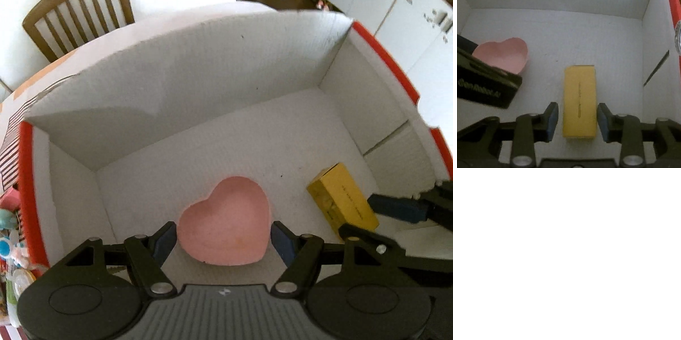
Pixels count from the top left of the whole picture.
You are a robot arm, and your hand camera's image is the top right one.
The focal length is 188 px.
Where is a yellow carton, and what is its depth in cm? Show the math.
Pixel: (580, 100)
Edges: (563, 101), (596, 102)
Size in the image = √((596 - 563)² + (102 - 101)²) = 33 px
Actual size ≈ 3.0 cm
Distance = focal length · actual size / size in the image = 188 · 3.0 / 33 = 17.1 cm
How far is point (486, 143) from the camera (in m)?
0.063
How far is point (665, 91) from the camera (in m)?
0.130
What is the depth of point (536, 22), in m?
0.245
